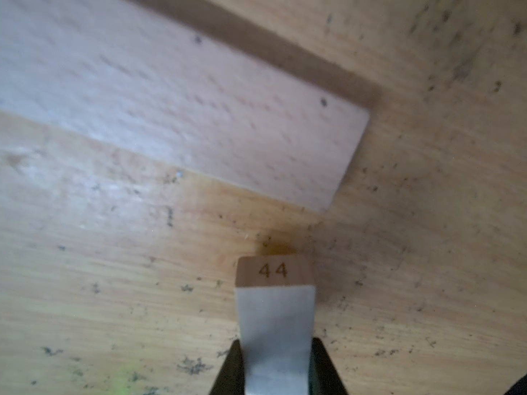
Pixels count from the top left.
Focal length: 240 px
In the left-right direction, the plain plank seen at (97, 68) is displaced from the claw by 4 cm to the left.
